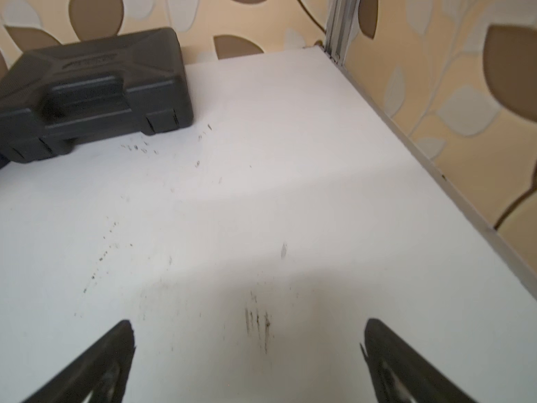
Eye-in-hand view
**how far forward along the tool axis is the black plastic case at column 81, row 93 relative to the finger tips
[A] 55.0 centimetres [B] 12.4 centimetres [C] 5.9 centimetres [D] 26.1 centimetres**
[D]

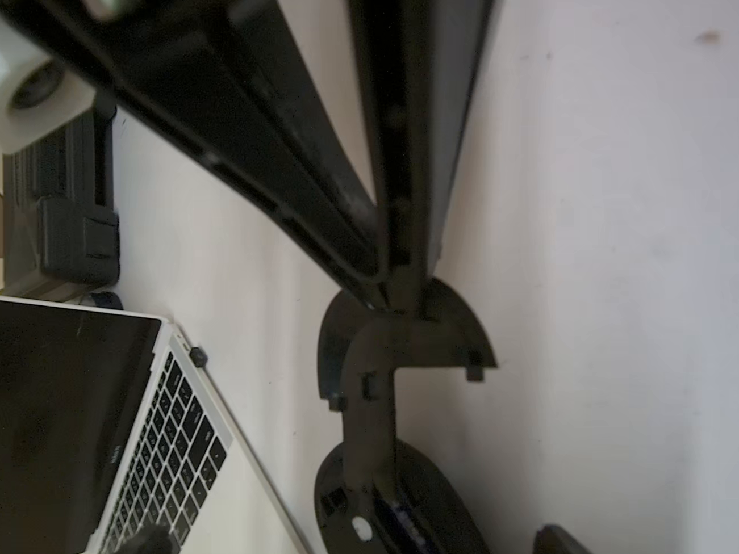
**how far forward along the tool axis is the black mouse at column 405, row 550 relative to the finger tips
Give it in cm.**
2.6 centimetres

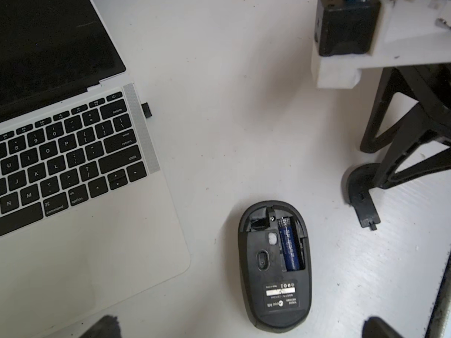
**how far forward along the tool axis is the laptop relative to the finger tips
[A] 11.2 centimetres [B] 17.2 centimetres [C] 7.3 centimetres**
[B]

